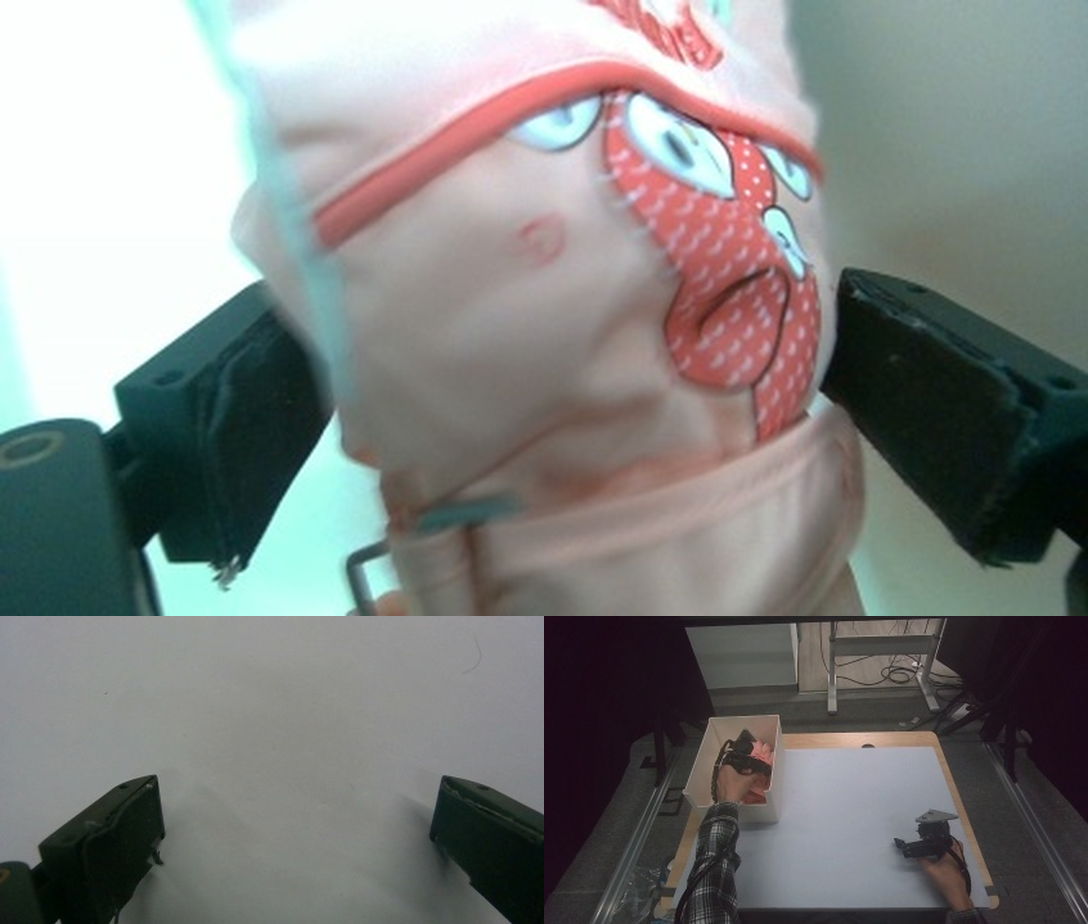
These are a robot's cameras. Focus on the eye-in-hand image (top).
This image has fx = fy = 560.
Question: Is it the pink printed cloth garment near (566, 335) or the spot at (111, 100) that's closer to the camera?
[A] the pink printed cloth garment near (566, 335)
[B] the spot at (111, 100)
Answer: A

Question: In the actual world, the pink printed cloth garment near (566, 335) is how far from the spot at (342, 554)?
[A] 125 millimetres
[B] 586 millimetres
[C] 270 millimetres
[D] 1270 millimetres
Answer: A

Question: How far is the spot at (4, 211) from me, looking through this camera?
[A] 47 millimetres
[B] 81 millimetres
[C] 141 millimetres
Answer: C

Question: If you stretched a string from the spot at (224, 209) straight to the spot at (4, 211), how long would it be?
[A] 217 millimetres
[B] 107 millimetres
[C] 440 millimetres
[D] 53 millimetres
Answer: D

